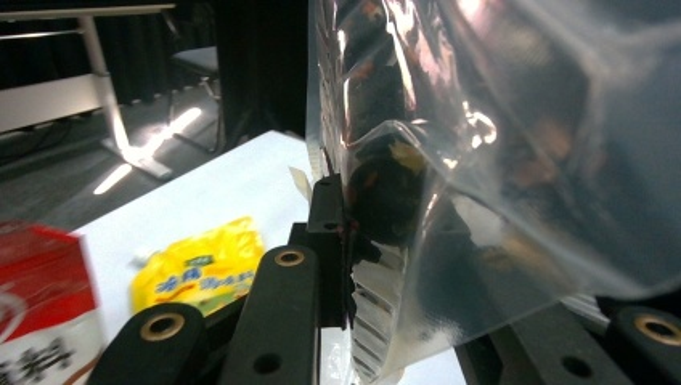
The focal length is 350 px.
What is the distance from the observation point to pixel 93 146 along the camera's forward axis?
181.8cm

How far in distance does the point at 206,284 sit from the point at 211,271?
24 millimetres

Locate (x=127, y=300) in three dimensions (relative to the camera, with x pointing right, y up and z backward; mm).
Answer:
(-230, -116, -373)

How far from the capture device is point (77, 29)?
1.44m

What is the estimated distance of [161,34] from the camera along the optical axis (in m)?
2.04

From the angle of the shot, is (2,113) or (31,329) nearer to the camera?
(31,329)

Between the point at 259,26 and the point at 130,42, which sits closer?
the point at 259,26

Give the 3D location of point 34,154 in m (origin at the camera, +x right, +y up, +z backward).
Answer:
(-1.499, 0.187, -1.693)

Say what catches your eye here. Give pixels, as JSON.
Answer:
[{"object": "bag", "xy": [497, 161]}]

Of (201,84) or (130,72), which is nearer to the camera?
(130,72)

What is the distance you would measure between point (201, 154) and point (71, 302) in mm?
1732

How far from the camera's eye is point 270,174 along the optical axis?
0.61 metres

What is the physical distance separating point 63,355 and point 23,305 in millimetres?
53

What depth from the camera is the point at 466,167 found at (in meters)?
0.07

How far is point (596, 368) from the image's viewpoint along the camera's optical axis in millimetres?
49

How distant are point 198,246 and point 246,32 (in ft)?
3.94

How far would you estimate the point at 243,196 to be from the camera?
1.802 ft

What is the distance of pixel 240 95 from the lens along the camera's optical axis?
4.987ft
